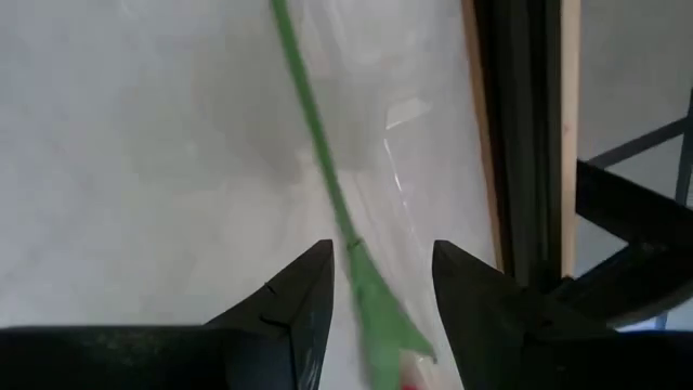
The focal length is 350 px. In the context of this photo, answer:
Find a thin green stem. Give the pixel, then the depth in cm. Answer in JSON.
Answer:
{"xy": [329, 178], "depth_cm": 13.6}

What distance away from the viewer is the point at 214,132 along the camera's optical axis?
11.9 centimetres

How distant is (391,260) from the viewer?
0.16 m

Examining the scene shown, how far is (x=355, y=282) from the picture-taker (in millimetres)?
160

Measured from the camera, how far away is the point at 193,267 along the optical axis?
138 millimetres

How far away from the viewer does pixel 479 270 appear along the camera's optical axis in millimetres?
84

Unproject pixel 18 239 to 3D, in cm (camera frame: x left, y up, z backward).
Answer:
(11.3, -1.4, -11.8)

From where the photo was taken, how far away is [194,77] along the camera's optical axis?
11.1cm

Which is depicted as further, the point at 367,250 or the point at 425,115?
the point at 367,250

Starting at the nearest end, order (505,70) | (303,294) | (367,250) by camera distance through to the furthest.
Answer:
(303,294), (505,70), (367,250)

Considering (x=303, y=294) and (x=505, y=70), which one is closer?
(x=303, y=294)

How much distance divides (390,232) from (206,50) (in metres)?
0.10

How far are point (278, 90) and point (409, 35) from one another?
0.160 feet

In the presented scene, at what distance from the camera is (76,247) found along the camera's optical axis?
0.406 ft

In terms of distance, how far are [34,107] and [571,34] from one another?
6.84 inches

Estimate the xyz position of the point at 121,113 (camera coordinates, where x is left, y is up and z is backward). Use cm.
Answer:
(7.3, 2.7, -11.0)

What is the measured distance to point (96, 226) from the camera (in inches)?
4.82

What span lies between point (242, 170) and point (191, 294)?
5.8 centimetres
